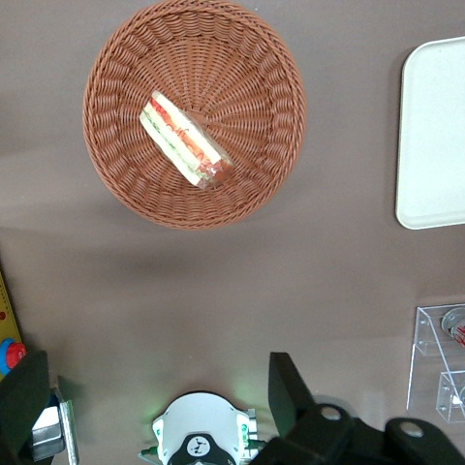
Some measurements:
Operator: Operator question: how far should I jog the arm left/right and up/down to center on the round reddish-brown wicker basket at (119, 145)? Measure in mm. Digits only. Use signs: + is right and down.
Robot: [-87, -120]
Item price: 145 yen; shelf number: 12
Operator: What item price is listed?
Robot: The listed item price is 145 yen.
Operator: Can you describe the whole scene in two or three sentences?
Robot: A round woven basket holding a sandwich sits near the top, and part of a white tray is visible on the right. Along the lower edge are dark gripper parts and a white rounded device with green lights. A clear plastic structure is at the right edge, and a yellow object with red and blue parts is at the left.
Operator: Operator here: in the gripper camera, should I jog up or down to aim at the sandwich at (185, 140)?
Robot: up
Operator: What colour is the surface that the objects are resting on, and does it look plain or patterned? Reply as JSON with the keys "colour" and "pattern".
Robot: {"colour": "greyish-brown", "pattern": "plain"}
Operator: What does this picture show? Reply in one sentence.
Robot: It is a view from above of a wrapped sandwich in a round wicker basket, with a white tray, a clear plastic holder and some robot parts around it.
